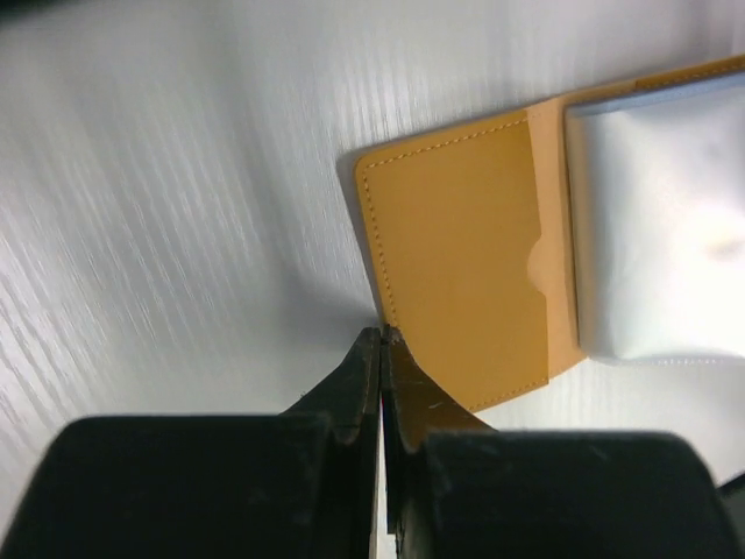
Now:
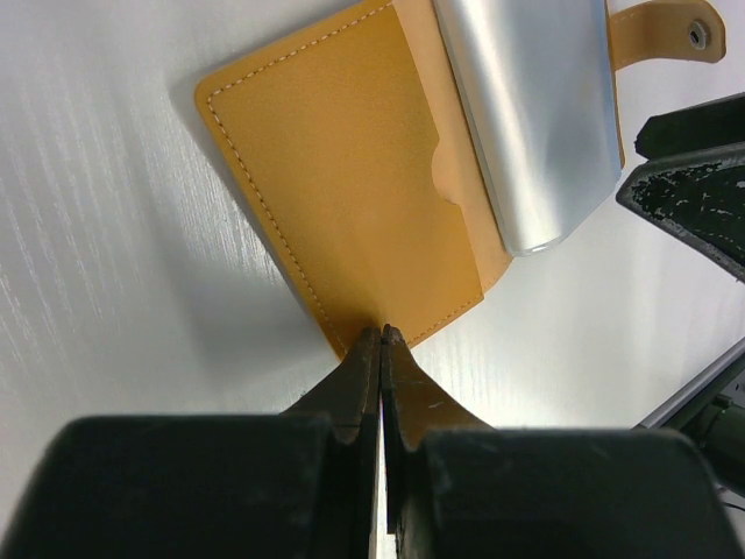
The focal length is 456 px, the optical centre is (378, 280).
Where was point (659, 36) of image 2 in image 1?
out of view
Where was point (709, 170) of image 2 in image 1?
out of view
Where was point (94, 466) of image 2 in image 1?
on the gripper
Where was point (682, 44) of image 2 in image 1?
out of view
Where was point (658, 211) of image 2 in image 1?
moved
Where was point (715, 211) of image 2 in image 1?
out of view
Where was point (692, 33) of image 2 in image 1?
out of view
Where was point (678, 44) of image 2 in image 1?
out of view
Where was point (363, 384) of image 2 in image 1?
on the gripper
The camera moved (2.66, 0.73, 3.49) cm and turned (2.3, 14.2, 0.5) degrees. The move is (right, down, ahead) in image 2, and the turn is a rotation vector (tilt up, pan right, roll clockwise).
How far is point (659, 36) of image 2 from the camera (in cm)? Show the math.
Match in image 1: out of view, so can't triangulate
Depth by eye ~ 15.8 cm
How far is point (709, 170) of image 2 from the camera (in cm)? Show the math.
Match in image 1: out of view, so can't triangulate
Depth by eye ~ 11.9 cm
